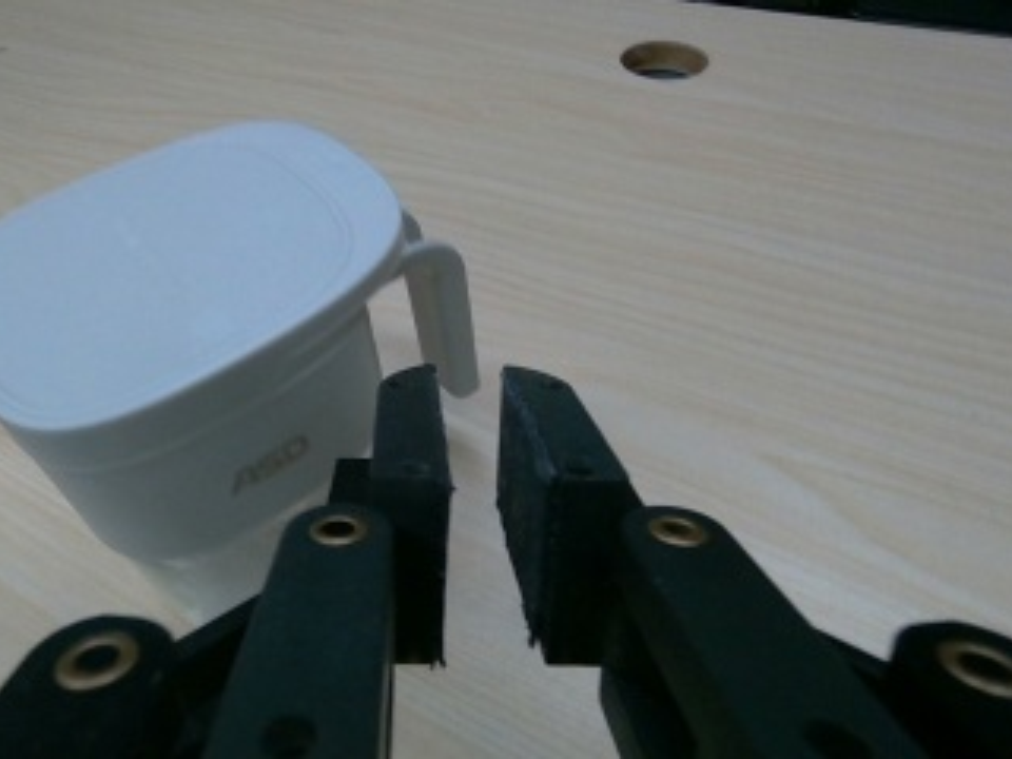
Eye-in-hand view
**Width of the small white handle please. In centimeters, please. Leave out the unit.**
1.6

**Report the depth value at the small white handle. In centimeters, please. Leave out the unit.**
19.2

